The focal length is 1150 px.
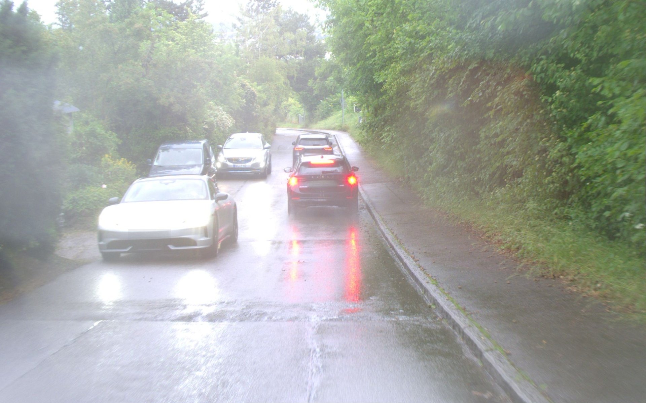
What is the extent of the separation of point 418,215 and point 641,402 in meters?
19.5

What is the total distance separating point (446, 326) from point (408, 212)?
614 inches

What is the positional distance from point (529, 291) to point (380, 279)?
322 cm

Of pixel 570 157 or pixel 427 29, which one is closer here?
pixel 570 157

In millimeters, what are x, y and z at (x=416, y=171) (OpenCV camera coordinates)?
(3052, -811, 36787)

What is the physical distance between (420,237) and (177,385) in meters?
12.8

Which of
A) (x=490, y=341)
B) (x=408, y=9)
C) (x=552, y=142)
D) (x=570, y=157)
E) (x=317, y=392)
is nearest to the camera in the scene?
(x=317, y=392)

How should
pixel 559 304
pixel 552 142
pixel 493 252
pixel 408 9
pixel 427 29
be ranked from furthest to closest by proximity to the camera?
pixel 408 9
pixel 427 29
pixel 493 252
pixel 552 142
pixel 559 304

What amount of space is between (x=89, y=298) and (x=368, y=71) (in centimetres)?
1812

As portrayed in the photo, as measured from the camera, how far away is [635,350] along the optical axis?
8685mm

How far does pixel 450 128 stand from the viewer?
2606 cm

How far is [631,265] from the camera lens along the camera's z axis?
12288 millimetres

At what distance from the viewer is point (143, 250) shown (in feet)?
61.6

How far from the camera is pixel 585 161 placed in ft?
50.5

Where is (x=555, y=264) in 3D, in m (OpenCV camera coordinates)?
(3.05, 0.86, 14.99)

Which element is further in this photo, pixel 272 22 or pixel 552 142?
pixel 272 22

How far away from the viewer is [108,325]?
1175cm

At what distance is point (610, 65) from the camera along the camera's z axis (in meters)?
16.0

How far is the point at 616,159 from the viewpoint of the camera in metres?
12.6

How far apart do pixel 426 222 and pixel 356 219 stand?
9.04ft

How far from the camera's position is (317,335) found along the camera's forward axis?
11156mm

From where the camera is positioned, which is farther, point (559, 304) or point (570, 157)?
point (570, 157)

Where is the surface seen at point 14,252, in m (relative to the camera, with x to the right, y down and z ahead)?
(-3.94, 0.70, 14.84)
